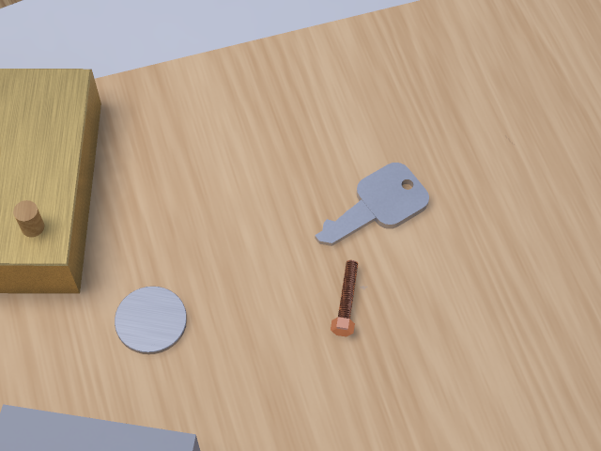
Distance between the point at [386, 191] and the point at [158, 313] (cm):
8.5 centimeters
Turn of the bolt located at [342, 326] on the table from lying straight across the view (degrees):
81 degrees
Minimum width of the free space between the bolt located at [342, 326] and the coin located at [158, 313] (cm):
4.5 centimeters
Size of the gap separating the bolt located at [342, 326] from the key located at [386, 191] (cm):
0.8 centimeters
